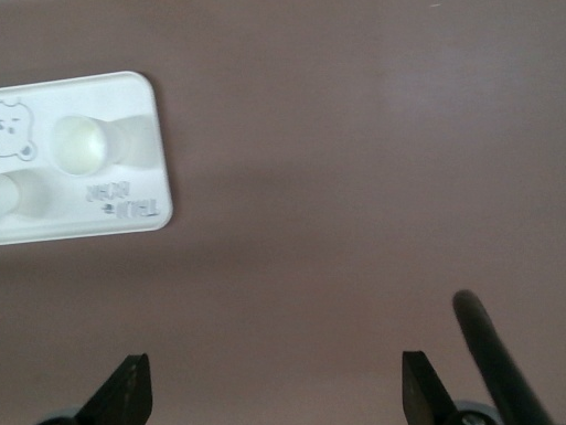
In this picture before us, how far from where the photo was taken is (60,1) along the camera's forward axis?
58.5 centimetres

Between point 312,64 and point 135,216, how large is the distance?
330 millimetres

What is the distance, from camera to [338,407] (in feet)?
2.112

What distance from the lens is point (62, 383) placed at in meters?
0.700

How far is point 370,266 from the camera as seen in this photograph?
0.596 m

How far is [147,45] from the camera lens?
581mm

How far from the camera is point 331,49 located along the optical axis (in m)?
0.548

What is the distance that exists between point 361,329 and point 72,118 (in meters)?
0.483

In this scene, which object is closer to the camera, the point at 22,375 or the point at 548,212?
the point at 548,212

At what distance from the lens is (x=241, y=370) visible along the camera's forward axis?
65.4 cm

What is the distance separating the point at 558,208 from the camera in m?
0.545

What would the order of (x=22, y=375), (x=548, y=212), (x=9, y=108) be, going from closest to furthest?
(x=548, y=212)
(x=9, y=108)
(x=22, y=375)

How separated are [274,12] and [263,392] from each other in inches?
21.44

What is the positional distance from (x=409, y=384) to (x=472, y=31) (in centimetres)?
51.6

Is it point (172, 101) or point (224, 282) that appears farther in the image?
point (224, 282)

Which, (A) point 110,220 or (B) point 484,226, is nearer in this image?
(B) point 484,226

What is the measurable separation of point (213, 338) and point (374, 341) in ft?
0.784

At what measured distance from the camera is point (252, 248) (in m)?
0.615

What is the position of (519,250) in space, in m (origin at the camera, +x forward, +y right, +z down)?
(0.563, 0.321, 0.051)

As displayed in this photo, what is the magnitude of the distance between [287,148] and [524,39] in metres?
0.331

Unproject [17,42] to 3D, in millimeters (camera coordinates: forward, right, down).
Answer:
(604, -371, -238)

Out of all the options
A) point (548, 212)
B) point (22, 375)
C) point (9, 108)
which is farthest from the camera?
point (22, 375)

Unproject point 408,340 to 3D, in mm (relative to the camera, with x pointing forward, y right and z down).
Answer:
(609, 181, 184)
